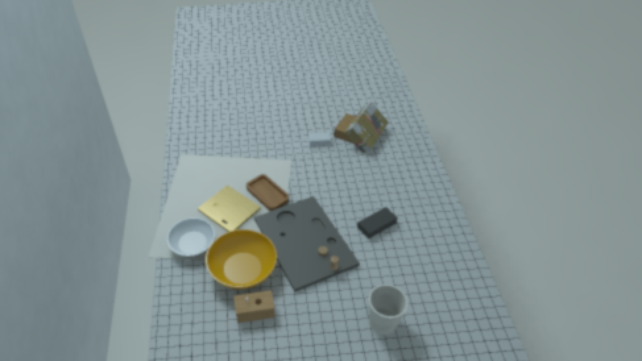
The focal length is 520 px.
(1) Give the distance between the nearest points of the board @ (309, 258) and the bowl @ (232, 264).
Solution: about 17 millimeters
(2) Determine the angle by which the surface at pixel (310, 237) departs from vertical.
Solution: about 89°
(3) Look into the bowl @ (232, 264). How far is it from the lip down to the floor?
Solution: about 39 millimeters
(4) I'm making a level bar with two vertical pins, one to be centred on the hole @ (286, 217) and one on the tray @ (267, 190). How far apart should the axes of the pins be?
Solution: about 90 millimeters
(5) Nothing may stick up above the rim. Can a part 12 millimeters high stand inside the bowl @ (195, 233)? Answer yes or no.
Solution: yes
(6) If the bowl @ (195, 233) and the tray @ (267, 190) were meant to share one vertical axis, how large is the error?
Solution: about 214 millimeters
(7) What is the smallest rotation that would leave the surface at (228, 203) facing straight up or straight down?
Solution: about 0°
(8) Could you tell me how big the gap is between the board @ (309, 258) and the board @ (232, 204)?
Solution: about 10 millimeters
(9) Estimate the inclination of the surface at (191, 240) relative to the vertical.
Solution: about 90°
